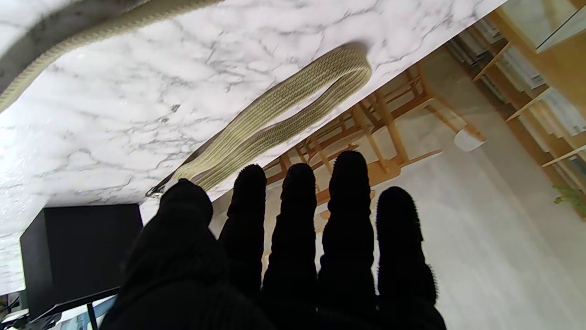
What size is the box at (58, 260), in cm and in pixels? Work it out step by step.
True size ≈ 16.5 cm
Edge pixels: (22, 264), (123, 255)
Apparent size = √((123 − 22)² + (264 − 255)²) = 101 px
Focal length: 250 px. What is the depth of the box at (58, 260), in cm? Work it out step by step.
Distance from the camera = focal length × true size / apparent size = 250 × 16.5 / 101 = 40.8 cm
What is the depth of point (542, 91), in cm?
50.0
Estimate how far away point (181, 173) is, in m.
0.423
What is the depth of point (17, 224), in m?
0.391
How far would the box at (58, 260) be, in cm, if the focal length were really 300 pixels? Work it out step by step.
Distance from the camera = focal length × true size / apparent size = 300 × 16.5 / 101 = 49.0 cm
